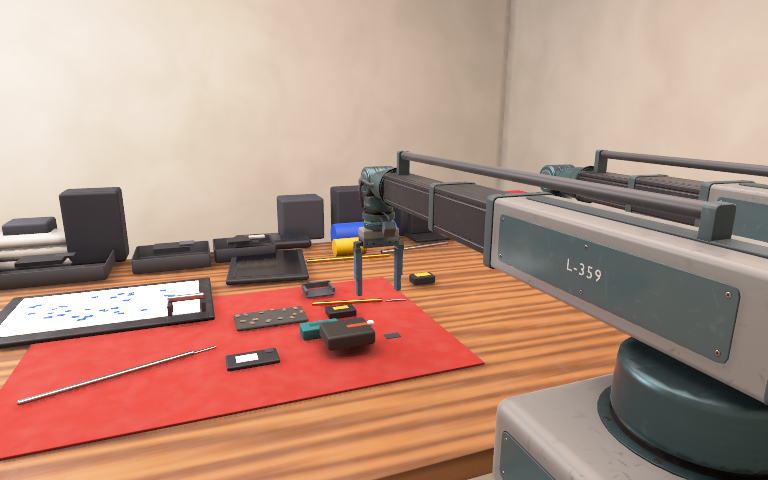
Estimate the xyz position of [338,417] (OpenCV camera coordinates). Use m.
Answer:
(-0.081, 0.318, 0.880)

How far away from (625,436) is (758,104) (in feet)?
6.356

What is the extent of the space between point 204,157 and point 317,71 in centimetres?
78.1

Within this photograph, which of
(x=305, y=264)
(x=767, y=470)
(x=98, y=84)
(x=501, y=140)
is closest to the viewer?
(x=767, y=470)

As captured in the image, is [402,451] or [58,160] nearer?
[402,451]

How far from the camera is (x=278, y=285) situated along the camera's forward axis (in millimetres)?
1559

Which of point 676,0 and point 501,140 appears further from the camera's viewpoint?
point 501,140

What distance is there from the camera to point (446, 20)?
294.6cm

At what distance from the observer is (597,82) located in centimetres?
247.6

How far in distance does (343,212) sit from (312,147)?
2.983 ft

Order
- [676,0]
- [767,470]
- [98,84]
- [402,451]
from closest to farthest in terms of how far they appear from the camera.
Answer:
[767,470] < [402,451] < [676,0] < [98,84]

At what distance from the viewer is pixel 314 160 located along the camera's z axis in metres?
2.855

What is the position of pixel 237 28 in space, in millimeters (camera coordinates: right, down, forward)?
(-761, -1098, 2551)

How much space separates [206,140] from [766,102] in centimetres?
247.2

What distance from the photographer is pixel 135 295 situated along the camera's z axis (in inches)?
55.32

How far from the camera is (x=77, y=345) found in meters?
1.133

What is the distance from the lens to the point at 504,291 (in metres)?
1.516

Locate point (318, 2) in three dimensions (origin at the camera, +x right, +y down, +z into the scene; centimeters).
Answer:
(-35.5, -128.7, 266.4)

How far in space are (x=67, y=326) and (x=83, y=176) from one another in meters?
1.548

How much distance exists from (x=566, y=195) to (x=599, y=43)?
1.747 m

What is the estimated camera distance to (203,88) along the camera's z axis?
2.559 meters

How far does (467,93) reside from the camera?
3106mm

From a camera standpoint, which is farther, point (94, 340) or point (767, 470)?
point (94, 340)
